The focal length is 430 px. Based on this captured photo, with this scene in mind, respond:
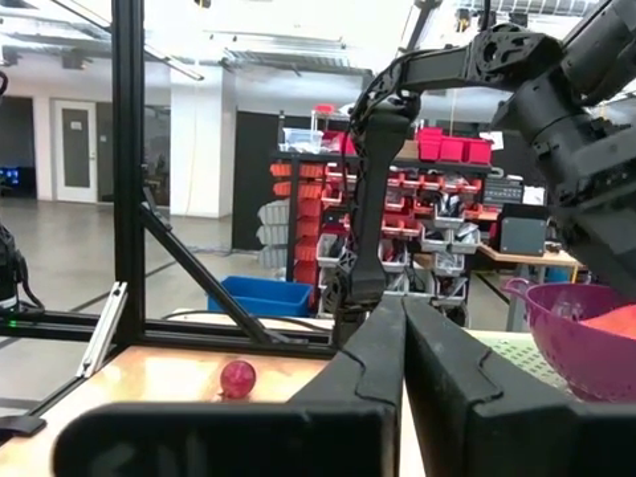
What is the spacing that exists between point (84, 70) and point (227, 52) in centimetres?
169.8

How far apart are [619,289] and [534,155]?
5.24 inches

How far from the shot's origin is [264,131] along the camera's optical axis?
14.712ft

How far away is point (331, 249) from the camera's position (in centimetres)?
264.2

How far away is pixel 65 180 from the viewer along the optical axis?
5397 mm

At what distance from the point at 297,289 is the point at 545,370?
2223mm

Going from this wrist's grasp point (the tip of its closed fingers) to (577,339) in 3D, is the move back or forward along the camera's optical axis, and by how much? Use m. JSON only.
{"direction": "forward", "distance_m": 0.173}

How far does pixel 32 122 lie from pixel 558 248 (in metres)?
5.813

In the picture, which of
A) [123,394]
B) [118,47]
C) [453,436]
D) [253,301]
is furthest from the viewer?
[253,301]

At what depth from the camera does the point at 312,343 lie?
726 millimetres

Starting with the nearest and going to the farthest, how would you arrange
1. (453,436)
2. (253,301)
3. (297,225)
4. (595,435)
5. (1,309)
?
(595,435), (453,436), (1,309), (253,301), (297,225)

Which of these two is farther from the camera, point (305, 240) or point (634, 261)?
point (305, 240)

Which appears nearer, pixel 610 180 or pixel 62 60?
pixel 610 180

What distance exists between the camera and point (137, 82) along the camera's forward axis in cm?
67.7

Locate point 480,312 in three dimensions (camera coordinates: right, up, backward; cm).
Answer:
(136.3, -61.7, -345.1)

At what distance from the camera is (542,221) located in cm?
212.5

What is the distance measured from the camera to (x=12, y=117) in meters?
5.368

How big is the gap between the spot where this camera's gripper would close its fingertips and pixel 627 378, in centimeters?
25.5

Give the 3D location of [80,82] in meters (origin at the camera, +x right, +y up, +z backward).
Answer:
(-2.779, 1.831, -5.271)

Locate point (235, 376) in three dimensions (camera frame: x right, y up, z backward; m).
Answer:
(-0.109, -0.185, -0.578)

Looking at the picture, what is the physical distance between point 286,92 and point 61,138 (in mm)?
2734

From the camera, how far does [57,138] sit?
535.1 centimetres

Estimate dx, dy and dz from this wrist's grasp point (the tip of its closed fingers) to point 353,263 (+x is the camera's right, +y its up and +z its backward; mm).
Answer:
(35, -19, -560)

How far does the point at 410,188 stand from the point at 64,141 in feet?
15.568

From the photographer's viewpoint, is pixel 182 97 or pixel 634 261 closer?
pixel 634 261

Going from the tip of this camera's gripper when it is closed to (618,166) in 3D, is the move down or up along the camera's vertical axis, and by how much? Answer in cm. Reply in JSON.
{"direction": "up", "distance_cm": 6.9}

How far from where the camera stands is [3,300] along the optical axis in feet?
2.540
